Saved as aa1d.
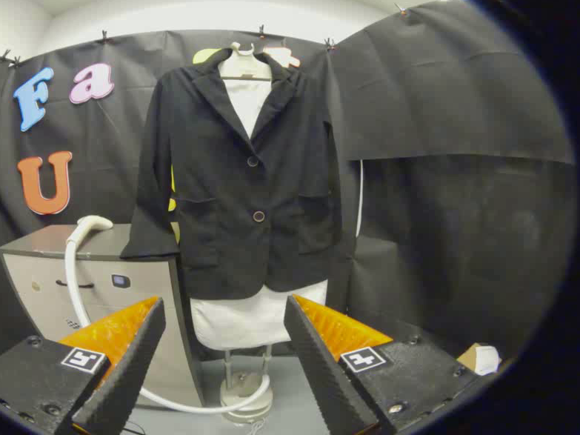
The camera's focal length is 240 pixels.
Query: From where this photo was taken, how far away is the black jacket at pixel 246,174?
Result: Roughly 46.7 centimeters from the viewpoint.
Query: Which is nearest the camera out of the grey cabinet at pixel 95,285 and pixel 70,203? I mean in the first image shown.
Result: Going with the grey cabinet at pixel 95,285.
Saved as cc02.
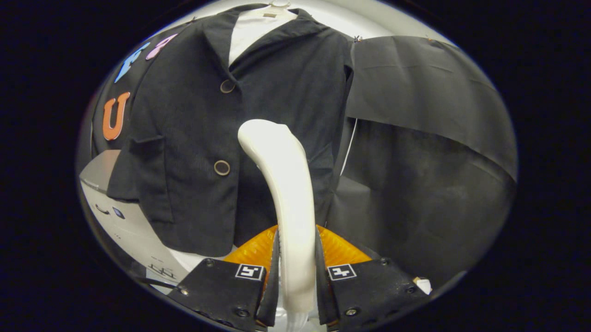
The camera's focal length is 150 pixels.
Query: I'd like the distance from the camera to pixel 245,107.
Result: Estimated at 17.4 centimeters.
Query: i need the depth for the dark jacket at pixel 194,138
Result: Close to 15.4 centimeters.
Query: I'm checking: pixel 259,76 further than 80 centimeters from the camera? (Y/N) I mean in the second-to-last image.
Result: N.
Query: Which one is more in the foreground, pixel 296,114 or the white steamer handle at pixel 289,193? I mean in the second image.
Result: The closer one is the white steamer handle at pixel 289,193.
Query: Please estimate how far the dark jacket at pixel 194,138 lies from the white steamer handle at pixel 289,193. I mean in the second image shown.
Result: Straight line: 14.9 centimeters.
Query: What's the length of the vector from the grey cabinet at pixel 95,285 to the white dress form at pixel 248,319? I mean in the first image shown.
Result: 35.9 centimeters or so.
